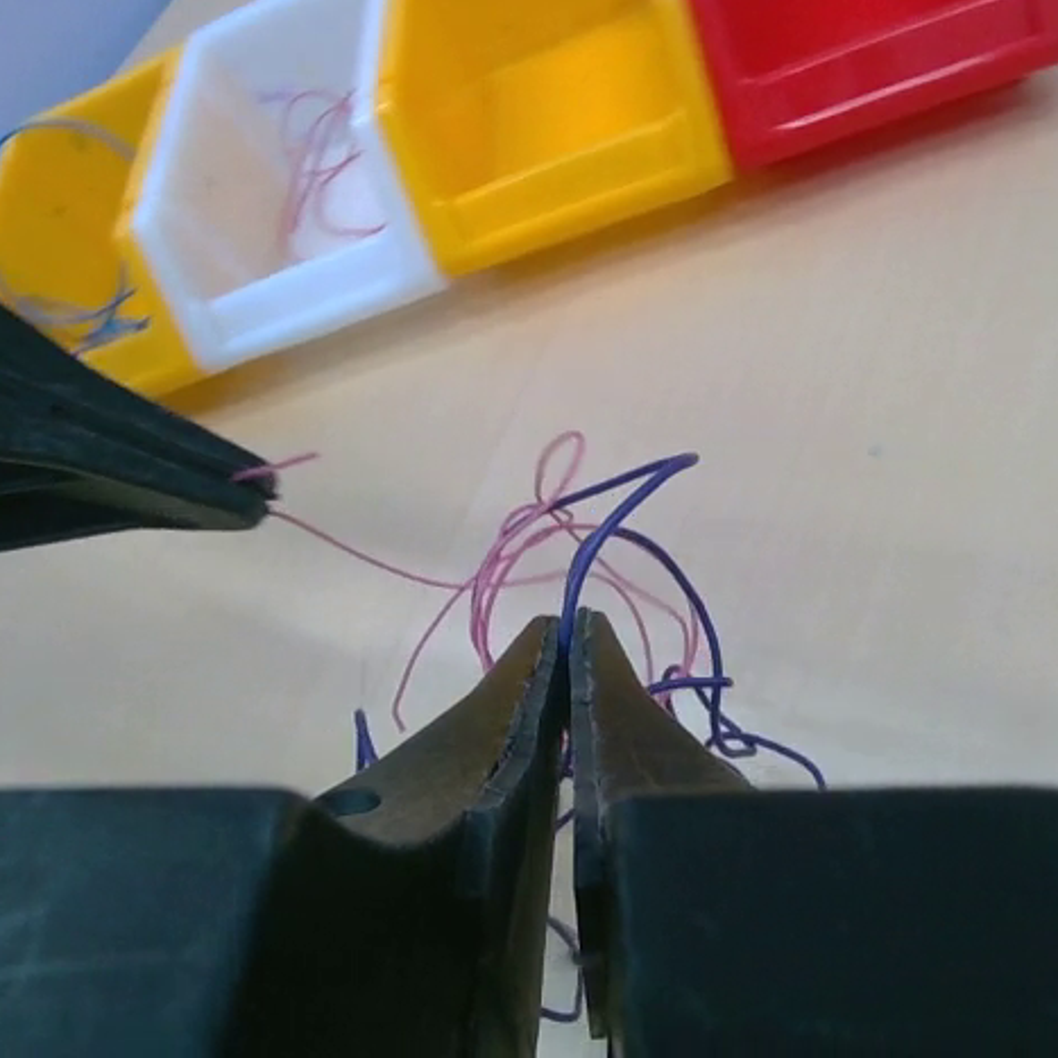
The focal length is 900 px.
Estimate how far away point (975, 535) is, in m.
0.252
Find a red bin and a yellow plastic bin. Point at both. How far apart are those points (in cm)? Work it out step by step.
Red bin: pixel (846, 82), depth ≈ 30.4 cm
Yellow plastic bin: pixel (547, 112), depth ≈ 42.4 cm
Offset across the image ≈ 11.8 cm
Depth offset = 42.4 − 30.4 = 12.0 cm
Total distance = √(offset across the image² + depth offset²) = √(11.8² + 12.0²) = 16.8 cm
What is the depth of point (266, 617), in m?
0.343
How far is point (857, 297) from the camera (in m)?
0.306
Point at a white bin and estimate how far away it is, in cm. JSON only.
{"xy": [250, 288], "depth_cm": 37.3}
